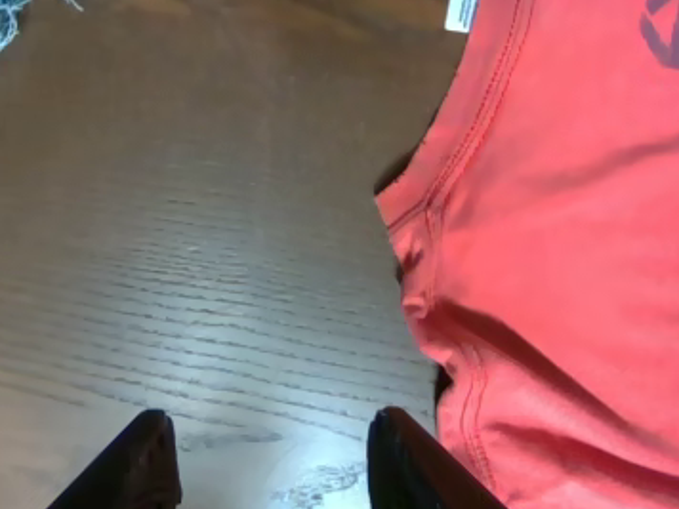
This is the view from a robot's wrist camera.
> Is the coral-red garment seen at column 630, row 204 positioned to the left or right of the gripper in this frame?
Right.
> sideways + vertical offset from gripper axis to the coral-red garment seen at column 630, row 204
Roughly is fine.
Right 16 centimetres and down 4 centimetres.
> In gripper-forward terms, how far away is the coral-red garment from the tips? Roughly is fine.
Approximately 17 centimetres.
